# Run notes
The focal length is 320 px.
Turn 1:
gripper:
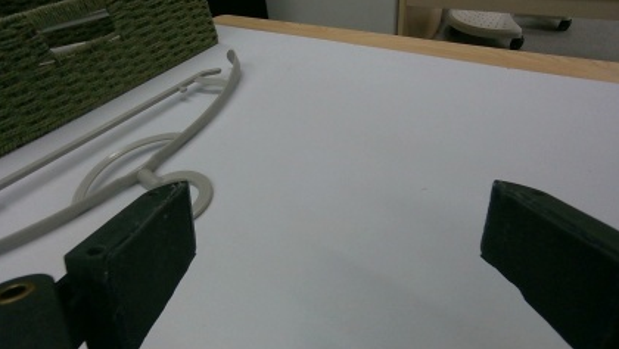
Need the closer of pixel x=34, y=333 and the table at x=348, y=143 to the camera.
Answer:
The closer one is pixel x=34, y=333.
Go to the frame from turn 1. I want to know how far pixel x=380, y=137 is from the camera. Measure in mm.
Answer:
It's 303 millimetres away.
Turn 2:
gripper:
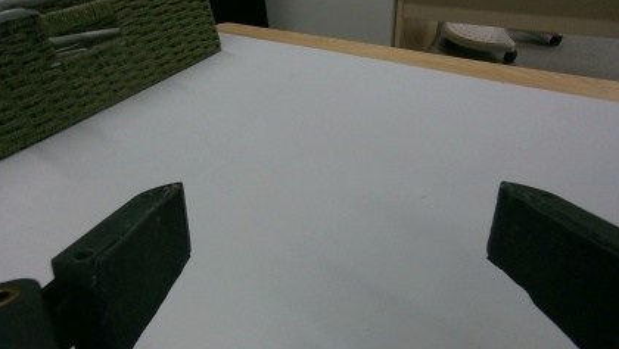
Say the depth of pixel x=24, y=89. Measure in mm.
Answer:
354 millimetres.
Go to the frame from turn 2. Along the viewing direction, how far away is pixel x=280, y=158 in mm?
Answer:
I'd estimate 315 millimetres.
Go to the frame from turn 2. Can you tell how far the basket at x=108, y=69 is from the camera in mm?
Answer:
Estimated at 413 millimetres.
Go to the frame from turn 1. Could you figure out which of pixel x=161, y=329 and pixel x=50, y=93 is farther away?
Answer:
Pixel x=50, y=93 is more distant.
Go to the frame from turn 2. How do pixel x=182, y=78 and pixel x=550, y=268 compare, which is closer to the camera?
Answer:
Pixel x=550, y=268 is in front.
